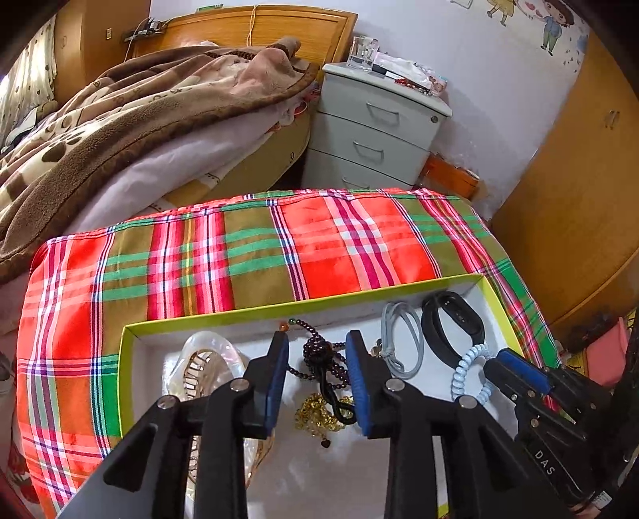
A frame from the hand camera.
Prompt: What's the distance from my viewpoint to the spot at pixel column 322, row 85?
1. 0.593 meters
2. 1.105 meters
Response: 1

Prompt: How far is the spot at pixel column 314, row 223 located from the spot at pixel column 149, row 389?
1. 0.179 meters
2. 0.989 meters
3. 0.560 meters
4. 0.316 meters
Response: 1

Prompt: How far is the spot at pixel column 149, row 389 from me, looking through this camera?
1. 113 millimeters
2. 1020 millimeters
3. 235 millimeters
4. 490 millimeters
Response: 1

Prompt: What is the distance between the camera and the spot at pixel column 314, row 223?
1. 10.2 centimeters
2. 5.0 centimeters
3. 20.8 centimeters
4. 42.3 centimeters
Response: 3

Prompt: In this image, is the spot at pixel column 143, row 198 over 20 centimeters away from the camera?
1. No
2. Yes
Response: 2

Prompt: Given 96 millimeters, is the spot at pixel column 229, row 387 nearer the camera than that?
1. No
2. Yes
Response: 2

